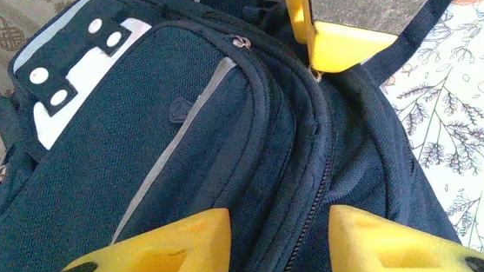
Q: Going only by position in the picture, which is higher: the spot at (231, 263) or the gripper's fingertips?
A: the gripper's fingertips
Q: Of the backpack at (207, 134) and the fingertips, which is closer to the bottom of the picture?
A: the fingertips
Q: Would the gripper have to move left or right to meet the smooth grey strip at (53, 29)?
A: left
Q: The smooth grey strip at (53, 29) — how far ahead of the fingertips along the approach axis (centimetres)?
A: 23.0cm
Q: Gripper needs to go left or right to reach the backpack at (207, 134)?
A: left
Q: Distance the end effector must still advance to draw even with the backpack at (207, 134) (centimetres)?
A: 6.2cm
